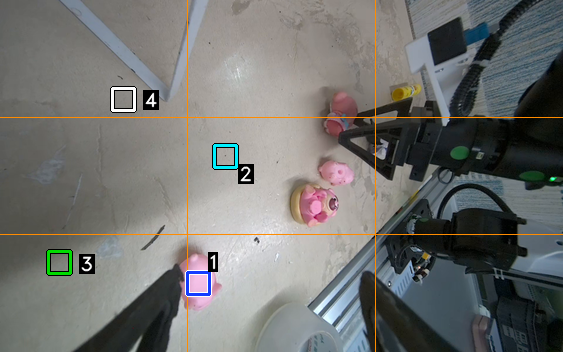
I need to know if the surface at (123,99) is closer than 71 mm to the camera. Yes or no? No.
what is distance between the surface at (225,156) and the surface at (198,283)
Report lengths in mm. 118 mm.
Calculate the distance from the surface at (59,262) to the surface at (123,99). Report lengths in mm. 129 mm.
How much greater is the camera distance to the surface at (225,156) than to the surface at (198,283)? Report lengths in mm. 48 mm.
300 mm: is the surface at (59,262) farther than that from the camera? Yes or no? No.
